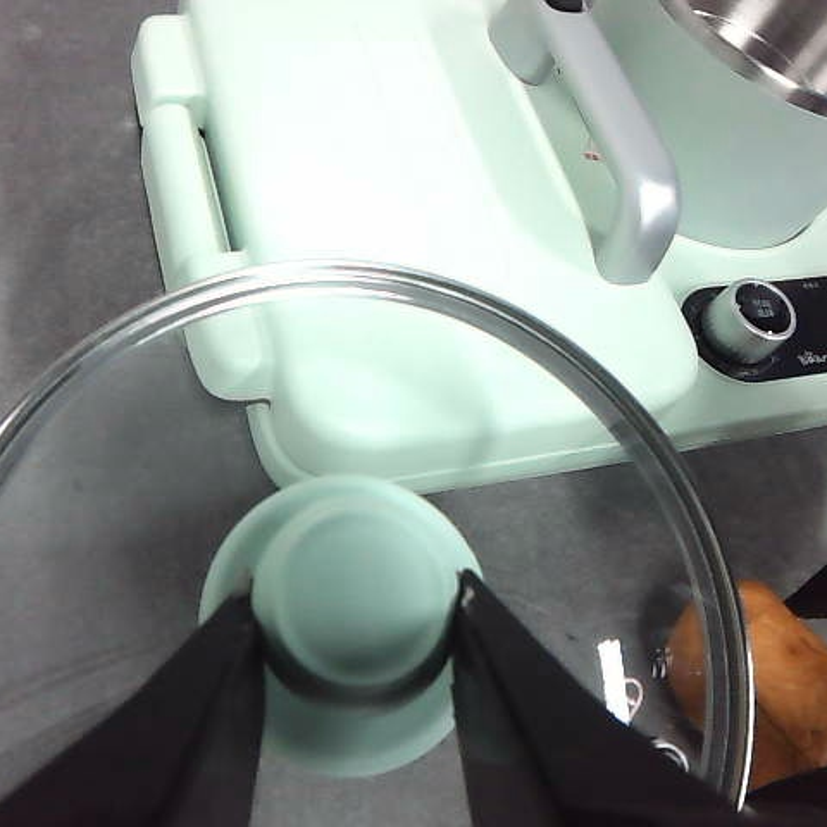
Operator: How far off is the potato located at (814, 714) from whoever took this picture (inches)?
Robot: 11.1 inches, roughly.
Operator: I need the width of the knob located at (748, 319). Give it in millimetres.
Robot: About 40 millimetres across.
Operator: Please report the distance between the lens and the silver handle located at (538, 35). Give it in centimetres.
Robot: The camera is 32.4 centimetres from the silver handle located at (538, 35).
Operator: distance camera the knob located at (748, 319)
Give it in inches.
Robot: It's about 13.2 inches away.
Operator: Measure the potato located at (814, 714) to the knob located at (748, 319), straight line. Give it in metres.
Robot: The distance is about 0.157 metres.
